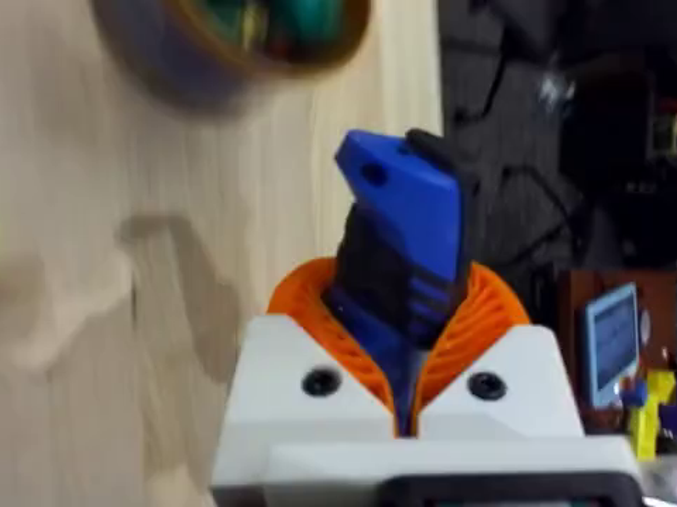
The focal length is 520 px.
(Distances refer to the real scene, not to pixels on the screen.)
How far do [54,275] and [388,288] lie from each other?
208 mm

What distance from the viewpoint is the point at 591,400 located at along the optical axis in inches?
40.26

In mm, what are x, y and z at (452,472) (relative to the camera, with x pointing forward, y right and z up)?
(104, 23, -45)

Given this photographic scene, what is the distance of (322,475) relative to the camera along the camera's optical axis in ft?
0.359

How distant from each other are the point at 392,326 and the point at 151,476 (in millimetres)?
233

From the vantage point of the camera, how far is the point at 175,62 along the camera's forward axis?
0.941ft

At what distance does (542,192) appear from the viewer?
295.2 cm

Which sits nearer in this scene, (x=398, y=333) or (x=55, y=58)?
(x=398, y=333)

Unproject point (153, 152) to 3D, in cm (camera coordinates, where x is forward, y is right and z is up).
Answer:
(32.9, -11.3, 6.2)

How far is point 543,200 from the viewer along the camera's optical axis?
2.946m

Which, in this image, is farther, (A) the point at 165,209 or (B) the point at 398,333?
(A) the point at 165,209

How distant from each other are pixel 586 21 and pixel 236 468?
5.751 feet

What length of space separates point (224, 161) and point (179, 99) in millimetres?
48

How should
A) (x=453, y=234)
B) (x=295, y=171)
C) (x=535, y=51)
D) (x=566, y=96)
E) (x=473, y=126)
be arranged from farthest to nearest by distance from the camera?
1. (x=566, y=96)
2. (x=473, y=126)
3. (x=535, y=51)
4. (x=295, y=171)
5. (x=453, y=234)

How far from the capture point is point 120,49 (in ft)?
1.035

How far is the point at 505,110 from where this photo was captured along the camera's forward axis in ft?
8.725

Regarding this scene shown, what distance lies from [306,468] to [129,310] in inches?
9.40

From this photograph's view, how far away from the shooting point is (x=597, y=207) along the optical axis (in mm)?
2316

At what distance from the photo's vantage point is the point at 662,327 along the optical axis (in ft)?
5.083

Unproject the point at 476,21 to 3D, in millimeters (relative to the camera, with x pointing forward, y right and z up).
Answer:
(2368, 649, 1097)

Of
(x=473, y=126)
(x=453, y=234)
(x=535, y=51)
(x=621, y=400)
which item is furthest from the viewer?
(x=473, y=126)

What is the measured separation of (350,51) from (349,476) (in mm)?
258

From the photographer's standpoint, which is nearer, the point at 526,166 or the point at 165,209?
the point at 165,209
